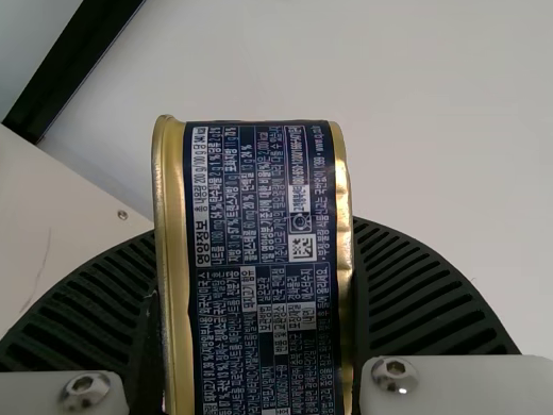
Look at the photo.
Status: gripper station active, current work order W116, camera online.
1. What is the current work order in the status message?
W116
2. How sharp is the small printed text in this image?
The small print is somewhat soft and grainy, so much of it is hard to read.
3. What's the depth of the can @ (x=267, y=289) in this frame? I need it in millimetres.
101 mm.
4. I'd like the distance from the camera to the point at (x=401, y=34). I need it in millimetres.
468 mm.
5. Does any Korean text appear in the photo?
Yes, it does
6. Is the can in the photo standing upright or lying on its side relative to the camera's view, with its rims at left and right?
On its side
